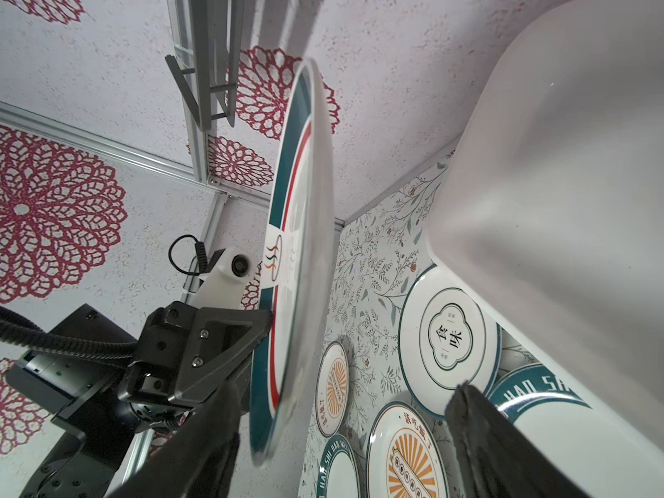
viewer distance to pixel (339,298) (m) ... 0.754
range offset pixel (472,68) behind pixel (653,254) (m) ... 0.180
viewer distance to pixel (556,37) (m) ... 0.250
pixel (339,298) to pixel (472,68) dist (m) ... 0.553
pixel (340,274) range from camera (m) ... 0.790
